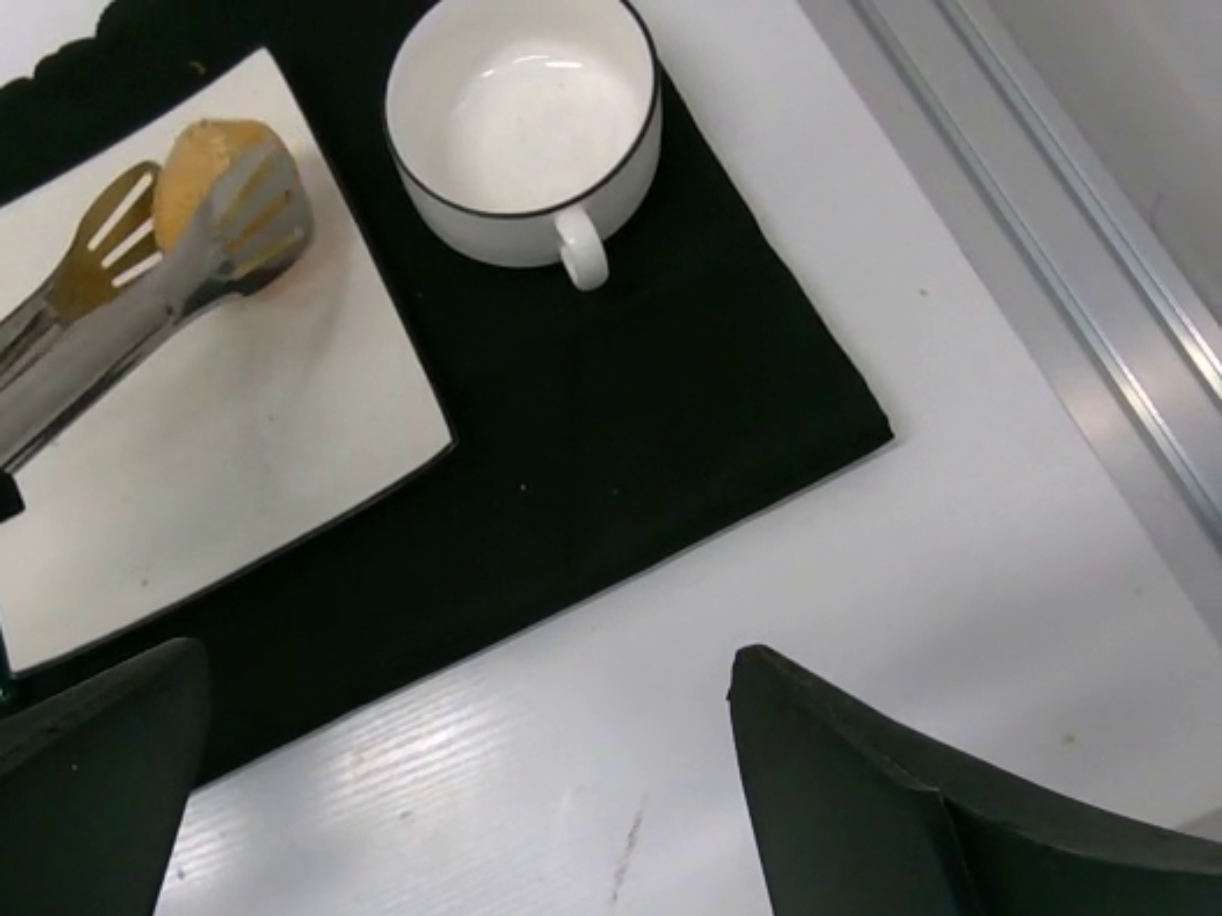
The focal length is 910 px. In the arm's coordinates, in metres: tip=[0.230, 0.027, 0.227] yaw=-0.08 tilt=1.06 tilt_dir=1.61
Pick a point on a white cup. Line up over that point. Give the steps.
White cup: pixel (522, 103)
Going straight down, the gripper lands at: (603, 692)
Offset right in the image ≈ -0.029 m
Offset up in the image ≈ 0.246 m
Image right, in the arm's axes = (cos(yaw), sin(yaw)) = (cos(-0.08), sin(-0.08)) = (0.997, -0.080)
Image up, in the arm's axes = (-sin(yaw), cos(yaw)) = (0.080, 0.997)
Move = offset right * image right + offset up * image up = -0.029 * (0.997, -0.080) + 0.246 * (0.080, 0.997) = (-0.009, 0.248) m
New position = tip + move = (0.230, 0.027) + (-0.009, 0.248) = (0.221, 0.275) m
Length of the move = sqrt((-0.009)^2 + 0.248^2) = 0.248 m
Lined up to begin with (within 0.02 m)? 0.248 >= 0.02, so no
